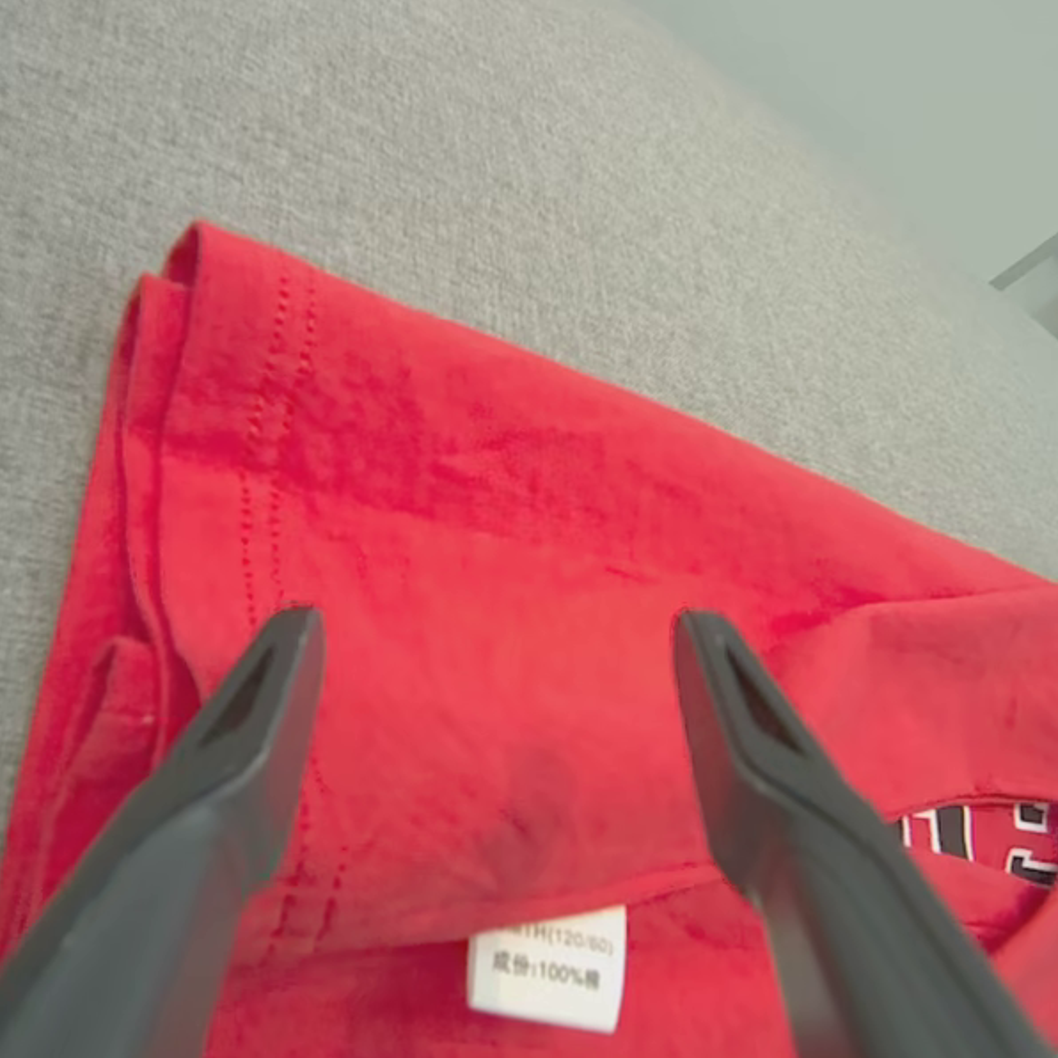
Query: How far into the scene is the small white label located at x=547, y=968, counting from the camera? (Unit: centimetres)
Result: That's 12.2 cm.
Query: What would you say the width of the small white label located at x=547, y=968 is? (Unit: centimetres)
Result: My estimate is 1.4 cm.
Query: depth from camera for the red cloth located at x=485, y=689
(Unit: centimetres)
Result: Looks like 13.1 cm.
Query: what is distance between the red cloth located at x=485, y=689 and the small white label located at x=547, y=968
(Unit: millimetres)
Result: roughly 41 mm
